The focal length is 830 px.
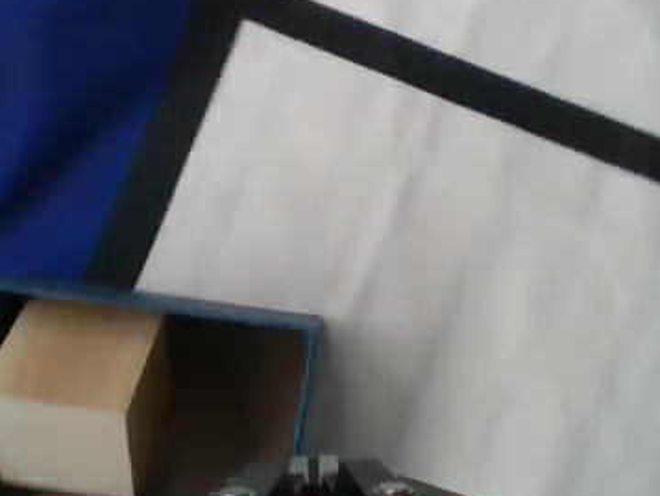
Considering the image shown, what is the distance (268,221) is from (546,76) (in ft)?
0.485

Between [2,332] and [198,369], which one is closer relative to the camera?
[2,332]

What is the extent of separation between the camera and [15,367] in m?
0.323

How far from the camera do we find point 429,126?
15.63 inches

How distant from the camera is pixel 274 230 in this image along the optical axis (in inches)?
15.86

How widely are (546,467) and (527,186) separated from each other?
0.429ft

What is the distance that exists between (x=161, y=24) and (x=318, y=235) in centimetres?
12.6

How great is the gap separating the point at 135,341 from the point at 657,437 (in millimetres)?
238

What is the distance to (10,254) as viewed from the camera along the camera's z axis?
0.411 meters

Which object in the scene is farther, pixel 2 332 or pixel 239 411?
pixel 239 411

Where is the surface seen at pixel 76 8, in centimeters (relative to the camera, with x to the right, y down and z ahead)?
(-12.0, -11.4, 39.7)

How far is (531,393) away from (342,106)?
0.162 m

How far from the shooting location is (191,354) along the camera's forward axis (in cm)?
40.3

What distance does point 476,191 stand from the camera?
1.294 feet

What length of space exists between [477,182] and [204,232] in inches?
5.26

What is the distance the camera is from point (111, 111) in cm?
40.4

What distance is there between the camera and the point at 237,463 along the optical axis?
400mm

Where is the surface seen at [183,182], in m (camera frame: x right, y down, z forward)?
(-0.071, -0.032, 0.406)

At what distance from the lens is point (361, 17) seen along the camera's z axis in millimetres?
400

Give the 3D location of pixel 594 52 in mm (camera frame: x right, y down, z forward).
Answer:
(123, -91, 391)

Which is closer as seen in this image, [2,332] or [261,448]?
[2,332]
